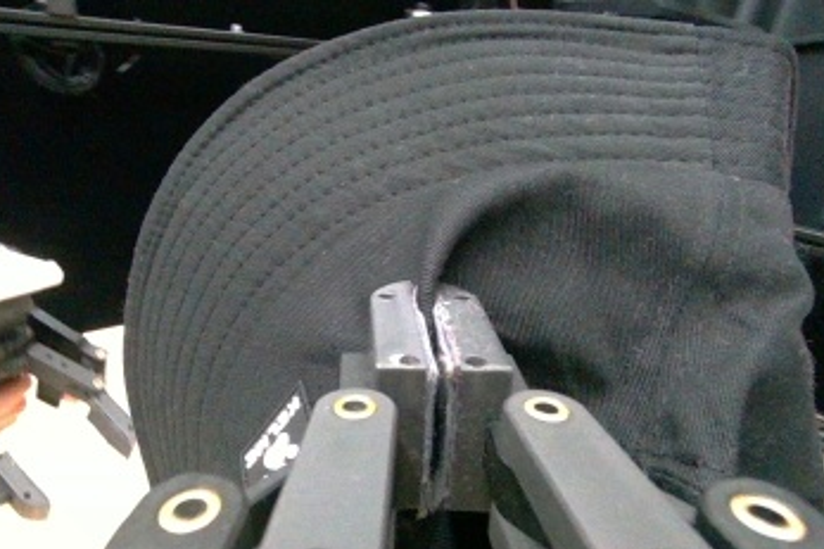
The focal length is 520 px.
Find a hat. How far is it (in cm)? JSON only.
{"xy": [530, 158], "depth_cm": 11.7}
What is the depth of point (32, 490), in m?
0.275
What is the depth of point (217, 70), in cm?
118.0
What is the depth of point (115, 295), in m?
1.224
